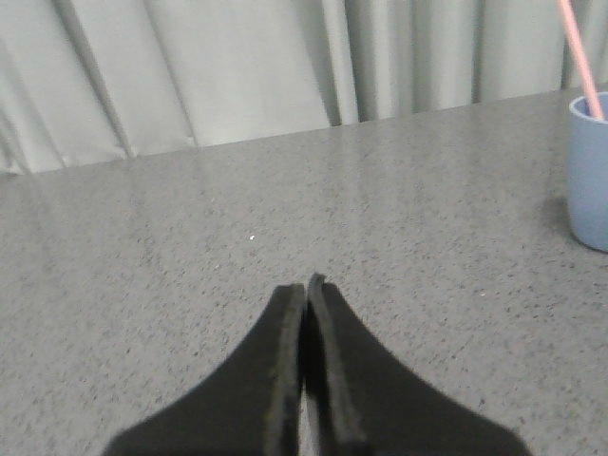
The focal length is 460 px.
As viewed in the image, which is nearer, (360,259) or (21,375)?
(21,375)

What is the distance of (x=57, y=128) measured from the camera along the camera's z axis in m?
0.620

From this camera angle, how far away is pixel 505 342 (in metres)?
0.284

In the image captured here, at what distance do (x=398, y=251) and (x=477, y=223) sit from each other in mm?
79

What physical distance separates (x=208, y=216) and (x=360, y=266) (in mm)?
182

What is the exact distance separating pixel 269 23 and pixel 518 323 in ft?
1.522

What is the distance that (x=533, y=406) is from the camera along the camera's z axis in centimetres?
24.4

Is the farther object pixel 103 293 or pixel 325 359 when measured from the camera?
pixel 103 293

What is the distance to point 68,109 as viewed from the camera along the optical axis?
1.993 feet

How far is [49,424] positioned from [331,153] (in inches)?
16.06

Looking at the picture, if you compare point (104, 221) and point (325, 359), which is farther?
point (104, 221)

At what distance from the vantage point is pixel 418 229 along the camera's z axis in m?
0.406

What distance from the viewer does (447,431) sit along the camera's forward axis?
0.060m

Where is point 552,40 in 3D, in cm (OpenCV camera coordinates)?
(35.0, -23.5, 66.3)

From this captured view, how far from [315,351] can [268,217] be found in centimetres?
36.3

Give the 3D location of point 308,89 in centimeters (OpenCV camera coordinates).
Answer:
(0.5, -16.2, 64.5)

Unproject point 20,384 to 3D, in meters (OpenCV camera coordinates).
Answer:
(-0.183, 0.114, 0.301)

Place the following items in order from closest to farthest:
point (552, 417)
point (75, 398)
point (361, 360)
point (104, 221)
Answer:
point (361, 360)
point (552, 417)
point (75, 398)
point (104, 221)

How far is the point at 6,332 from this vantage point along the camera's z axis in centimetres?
34.9

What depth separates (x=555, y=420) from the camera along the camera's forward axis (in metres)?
0.236

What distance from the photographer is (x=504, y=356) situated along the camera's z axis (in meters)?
0.275

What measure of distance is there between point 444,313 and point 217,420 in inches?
10.78

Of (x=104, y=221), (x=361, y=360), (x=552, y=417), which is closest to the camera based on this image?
(x=361, y=360)
